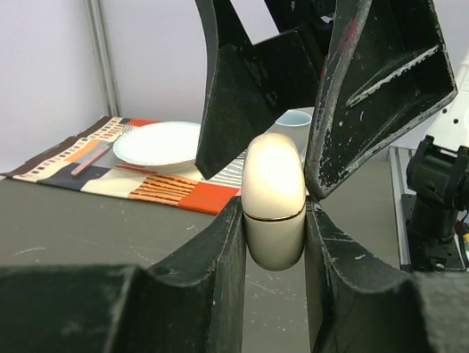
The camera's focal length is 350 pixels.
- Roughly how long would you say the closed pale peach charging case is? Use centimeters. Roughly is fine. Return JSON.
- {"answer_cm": 5}
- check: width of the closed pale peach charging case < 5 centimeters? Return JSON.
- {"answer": true}
